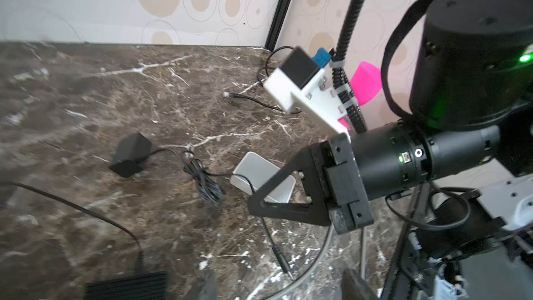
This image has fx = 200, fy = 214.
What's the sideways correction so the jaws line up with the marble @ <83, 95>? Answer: left: 0.322 m
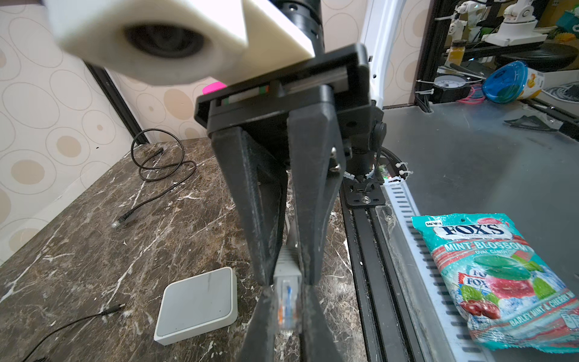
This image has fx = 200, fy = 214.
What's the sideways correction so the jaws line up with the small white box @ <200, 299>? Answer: left: 0.119 m
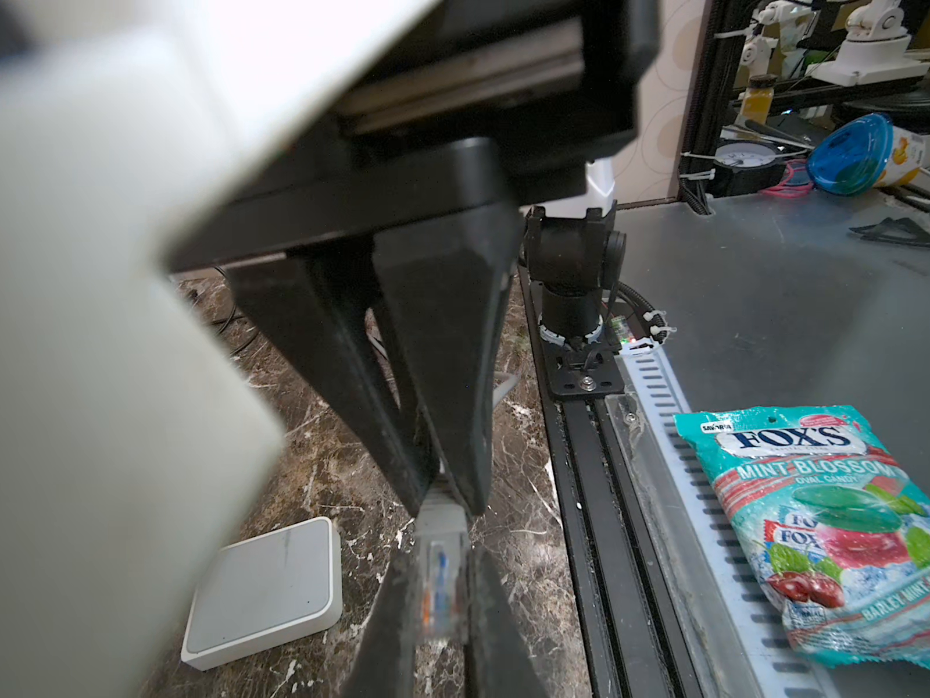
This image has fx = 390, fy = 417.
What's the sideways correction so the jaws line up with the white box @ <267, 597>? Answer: left: 0.119 m
